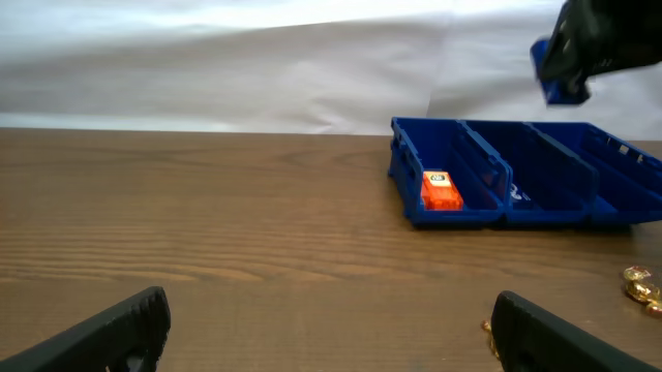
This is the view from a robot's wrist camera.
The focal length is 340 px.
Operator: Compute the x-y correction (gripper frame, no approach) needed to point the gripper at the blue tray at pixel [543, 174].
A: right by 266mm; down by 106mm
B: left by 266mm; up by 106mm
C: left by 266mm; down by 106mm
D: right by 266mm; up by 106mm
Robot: A: right by 266mm; down by 106mm
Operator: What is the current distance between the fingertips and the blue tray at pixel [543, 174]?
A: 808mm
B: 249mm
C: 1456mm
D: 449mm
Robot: D: 449mm
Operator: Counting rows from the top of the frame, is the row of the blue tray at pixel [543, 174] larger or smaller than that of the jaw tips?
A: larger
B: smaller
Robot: B: smaller
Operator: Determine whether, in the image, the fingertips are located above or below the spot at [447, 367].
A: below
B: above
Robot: B: above
